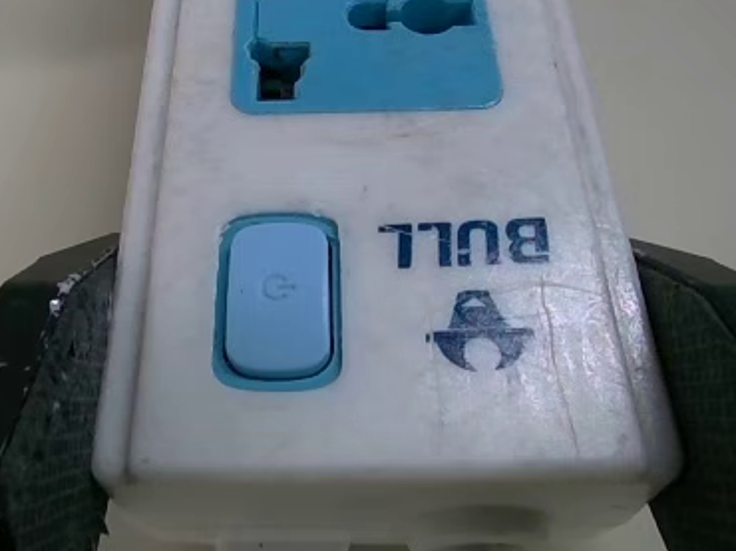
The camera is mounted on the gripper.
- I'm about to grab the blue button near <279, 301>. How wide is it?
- 1.1 cm
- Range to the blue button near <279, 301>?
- 7.6 cm
